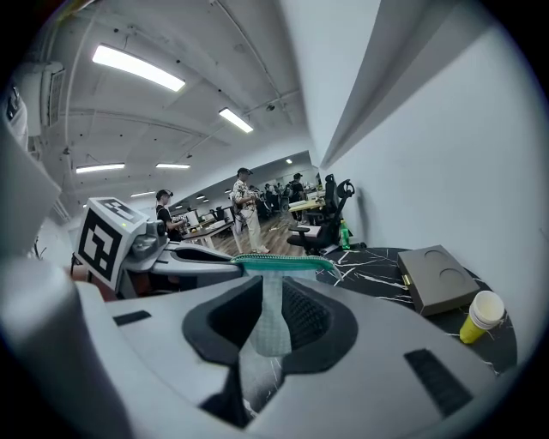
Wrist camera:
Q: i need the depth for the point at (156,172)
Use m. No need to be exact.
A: Roughly 4.2 meters.
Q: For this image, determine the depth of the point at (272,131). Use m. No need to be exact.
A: Roughly 3.8 meters.
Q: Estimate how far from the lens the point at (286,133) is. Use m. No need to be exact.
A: Roughly 3.7 meters.
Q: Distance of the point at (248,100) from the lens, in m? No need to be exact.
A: Roughly 2.3 meters.
